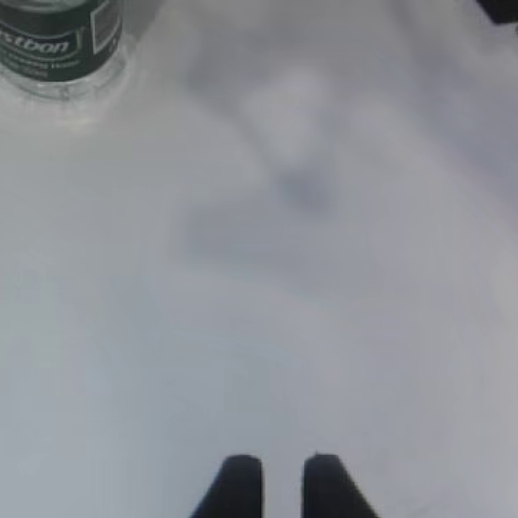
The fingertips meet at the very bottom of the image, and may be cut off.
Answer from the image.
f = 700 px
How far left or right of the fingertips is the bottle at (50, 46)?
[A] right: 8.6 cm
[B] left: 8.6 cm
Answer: [B]
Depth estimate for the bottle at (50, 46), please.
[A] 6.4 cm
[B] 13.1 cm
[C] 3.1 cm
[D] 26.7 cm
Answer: [D]
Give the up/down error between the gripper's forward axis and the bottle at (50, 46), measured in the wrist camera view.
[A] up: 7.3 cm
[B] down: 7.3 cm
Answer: [A]
